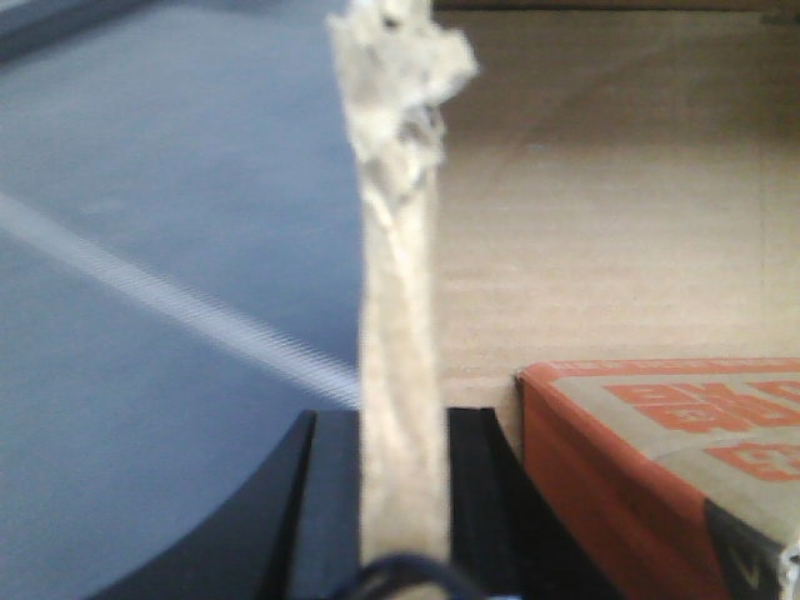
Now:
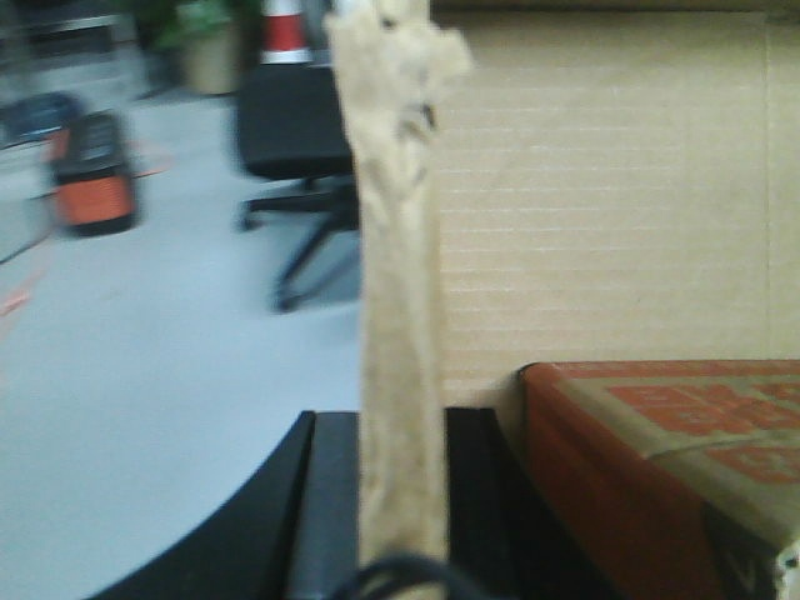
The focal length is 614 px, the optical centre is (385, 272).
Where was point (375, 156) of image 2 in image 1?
moved
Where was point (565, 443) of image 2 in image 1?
[565, 441]
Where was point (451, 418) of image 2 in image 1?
on the gripper
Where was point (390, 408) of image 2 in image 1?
moved
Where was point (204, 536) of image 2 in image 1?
on the gripper
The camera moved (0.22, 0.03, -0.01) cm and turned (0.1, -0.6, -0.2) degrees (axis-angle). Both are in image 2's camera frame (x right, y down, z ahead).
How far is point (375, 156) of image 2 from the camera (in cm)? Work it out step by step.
Match in image 1: it moved, so can't triangulate
Estimated depth ≈ 7.8 cm
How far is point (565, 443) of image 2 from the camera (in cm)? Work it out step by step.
Match in image 1: (565, 441)
Lens distortion: small
Without the rotation = (565, 441) rotated by (-0.1, 0.6, 0.2) degrees = (571, 443)
Disparity in x = 571 − 565 = 6 px, too small to triangulate
Estimated depth ≈ 20.6 cm
